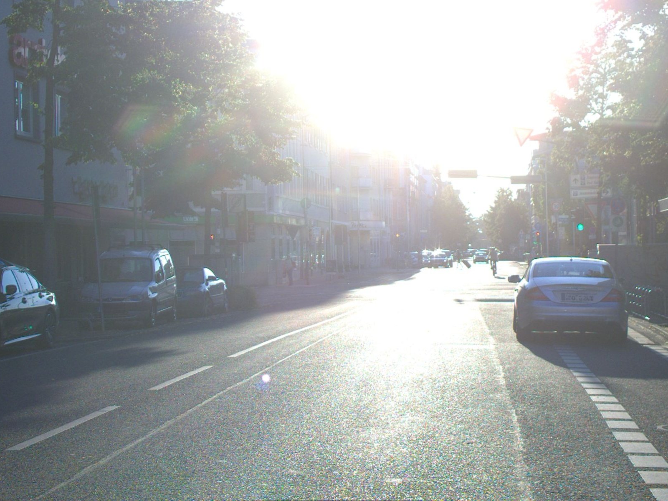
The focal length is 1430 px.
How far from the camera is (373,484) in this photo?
9.83 meters

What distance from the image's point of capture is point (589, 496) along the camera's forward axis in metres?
9.61

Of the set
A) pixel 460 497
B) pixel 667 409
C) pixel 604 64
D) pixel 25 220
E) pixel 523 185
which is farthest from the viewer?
pixel 523 185

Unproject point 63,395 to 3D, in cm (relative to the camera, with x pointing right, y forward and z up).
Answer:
(-321, 1695, -172)

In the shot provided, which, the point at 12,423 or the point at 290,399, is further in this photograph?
the point at 290,399

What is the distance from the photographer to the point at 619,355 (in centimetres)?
2397

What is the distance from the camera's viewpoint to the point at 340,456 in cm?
1127

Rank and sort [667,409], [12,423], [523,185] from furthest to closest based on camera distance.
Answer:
[523,185], [667,409], [12,423]

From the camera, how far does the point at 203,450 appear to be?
11597mm

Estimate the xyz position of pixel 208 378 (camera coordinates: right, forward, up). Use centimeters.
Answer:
(-164, 1869, -166)

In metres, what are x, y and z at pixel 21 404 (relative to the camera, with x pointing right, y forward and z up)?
(-3.50, 16.01, -1.72)

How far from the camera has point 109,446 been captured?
39.8 ft

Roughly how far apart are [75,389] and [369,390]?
375cm

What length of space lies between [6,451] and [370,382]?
21.9ft

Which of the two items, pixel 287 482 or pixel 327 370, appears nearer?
pixel 287 482

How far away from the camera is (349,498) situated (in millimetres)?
9417

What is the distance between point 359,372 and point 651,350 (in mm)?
7806

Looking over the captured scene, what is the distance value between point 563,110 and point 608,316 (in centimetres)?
2561

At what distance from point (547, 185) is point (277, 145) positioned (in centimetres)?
4049

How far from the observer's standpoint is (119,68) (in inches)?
1020

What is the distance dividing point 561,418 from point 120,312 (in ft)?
58.1

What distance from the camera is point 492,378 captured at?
61.3ft

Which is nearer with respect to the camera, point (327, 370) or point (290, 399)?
point (290, 399)
